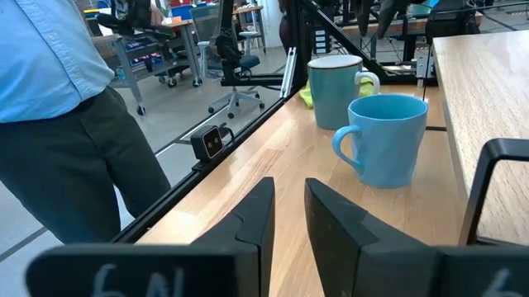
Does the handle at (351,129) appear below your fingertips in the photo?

no

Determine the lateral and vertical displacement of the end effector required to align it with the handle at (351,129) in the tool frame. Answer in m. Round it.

right: 0.09 m, down: 0.04 m

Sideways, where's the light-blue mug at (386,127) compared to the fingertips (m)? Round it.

right: 0.12 m

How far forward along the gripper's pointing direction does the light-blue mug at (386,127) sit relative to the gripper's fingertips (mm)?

around 183 mm

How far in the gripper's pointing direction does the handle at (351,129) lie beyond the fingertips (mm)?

around 207 mm

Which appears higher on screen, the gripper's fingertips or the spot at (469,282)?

the gripper's fingertips

